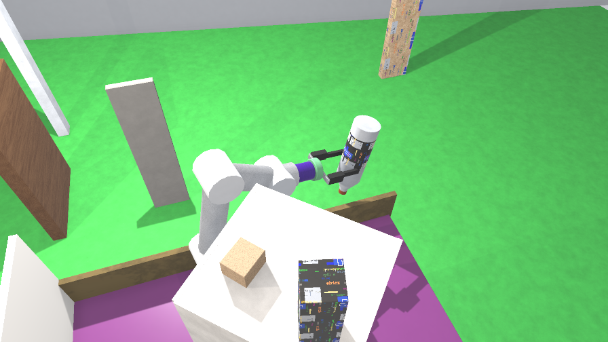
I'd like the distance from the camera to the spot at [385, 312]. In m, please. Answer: 1.35 m
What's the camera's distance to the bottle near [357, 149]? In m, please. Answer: 1.29 m
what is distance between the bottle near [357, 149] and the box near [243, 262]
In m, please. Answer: 0.64 m
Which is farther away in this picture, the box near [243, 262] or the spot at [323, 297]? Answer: The box near [243, 262]
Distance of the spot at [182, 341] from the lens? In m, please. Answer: 1.27 m
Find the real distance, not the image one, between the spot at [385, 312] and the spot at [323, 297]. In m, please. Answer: 0.85 m
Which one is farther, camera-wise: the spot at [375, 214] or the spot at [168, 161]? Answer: The spot at [168, 161]
